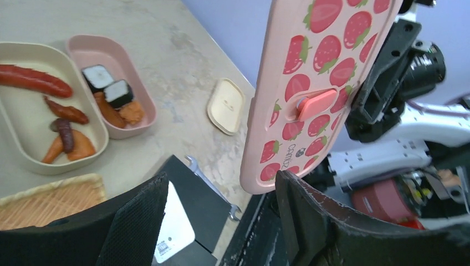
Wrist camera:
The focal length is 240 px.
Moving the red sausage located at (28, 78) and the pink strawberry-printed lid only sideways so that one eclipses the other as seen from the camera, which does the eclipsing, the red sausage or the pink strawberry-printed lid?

the pink strawberry-printed lid

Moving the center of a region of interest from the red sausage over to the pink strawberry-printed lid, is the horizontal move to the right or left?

right

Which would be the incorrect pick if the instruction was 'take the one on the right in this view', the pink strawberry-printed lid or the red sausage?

the red sausage

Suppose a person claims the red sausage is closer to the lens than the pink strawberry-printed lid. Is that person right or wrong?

wrong

